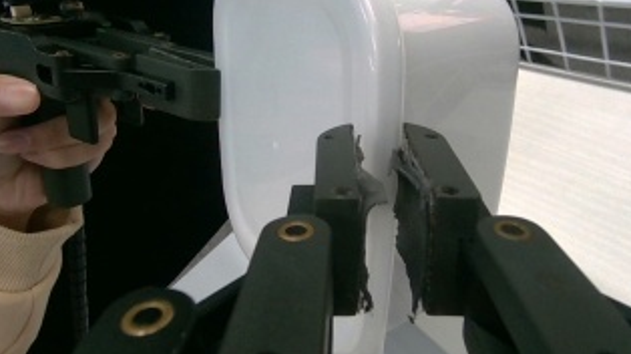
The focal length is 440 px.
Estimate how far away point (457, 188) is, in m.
0.078
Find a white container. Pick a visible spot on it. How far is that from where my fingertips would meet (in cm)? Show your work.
Where the fingertips would meet: pixel (375, 162), depth ~ 11.2 cm
White container: pixel (372, 45), depth ~ 10.9 cm
Ahead = object depth - fingertip depth = 10.9 - 11.2 = -0.3 cm
Right of the fingertips ~ -0.1 cm
Down from the fingertips ~ -2.9 cm
Total distance = sqrt(ahead**2 + right**2 + down**2) = sqrt((-0.3)**2 + (-0.1)**2 + (-2.9)**2) = 2.9 cm
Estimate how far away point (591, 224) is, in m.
0.384
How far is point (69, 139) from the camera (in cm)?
23.2
